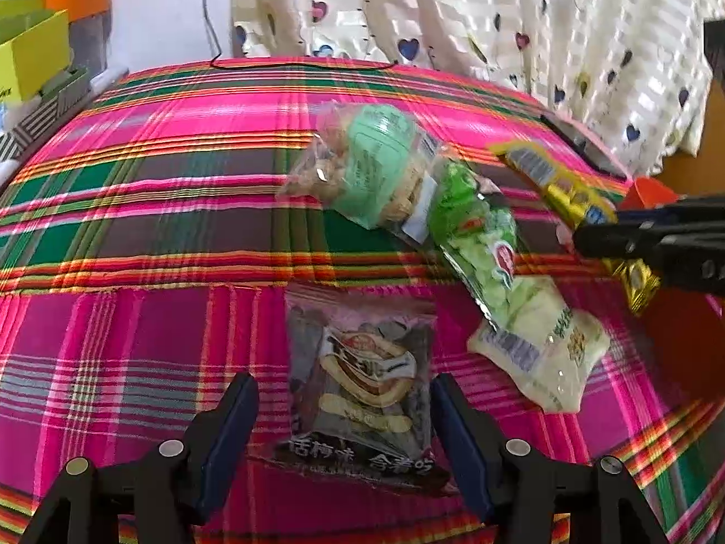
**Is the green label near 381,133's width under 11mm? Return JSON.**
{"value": false}

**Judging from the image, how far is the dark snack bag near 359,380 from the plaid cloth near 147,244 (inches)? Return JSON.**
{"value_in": 5.6}

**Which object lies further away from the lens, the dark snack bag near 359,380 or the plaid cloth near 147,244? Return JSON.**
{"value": "plaid cloth"}

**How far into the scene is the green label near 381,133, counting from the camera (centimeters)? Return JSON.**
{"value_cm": 15.6}

